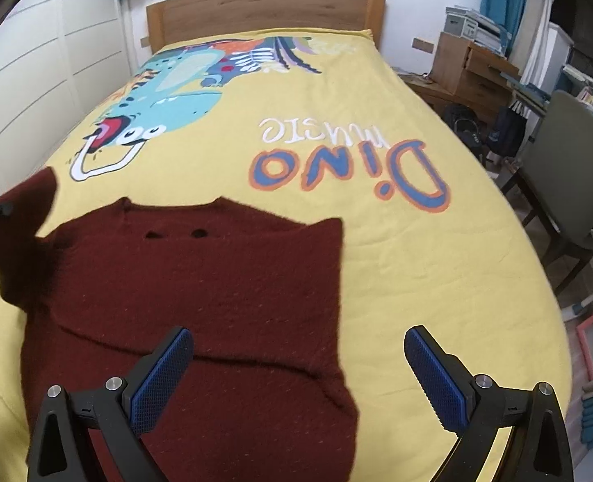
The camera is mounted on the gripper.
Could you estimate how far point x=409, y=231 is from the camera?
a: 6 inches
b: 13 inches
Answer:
b
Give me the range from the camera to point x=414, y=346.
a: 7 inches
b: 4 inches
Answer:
b
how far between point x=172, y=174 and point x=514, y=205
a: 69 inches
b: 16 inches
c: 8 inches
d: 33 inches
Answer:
a
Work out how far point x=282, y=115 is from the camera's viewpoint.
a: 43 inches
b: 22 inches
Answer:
b
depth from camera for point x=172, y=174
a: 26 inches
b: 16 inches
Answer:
b
